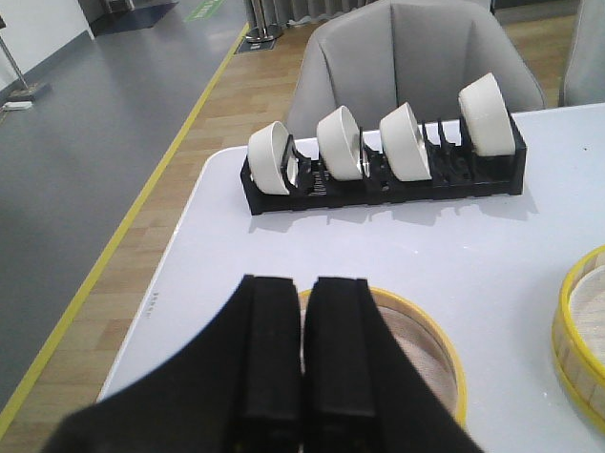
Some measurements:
the point at (139,137) depth (from camera) ... 9.2 feet
depth to the point at (20,282) ... 6.4 feet
farther item, the point at (195,129) vs the point at (512,408) ... The point at (195,129)
the point at (62,374) to the point at (453,89) straight line ... 4.8 feet
the point at (62,374) depth (from camera) ... 5.1 feet
the point at (453,89) distance to camera ... 3.0 feet
the point at (406,129) depth from viewpoint ... 2.1 feet
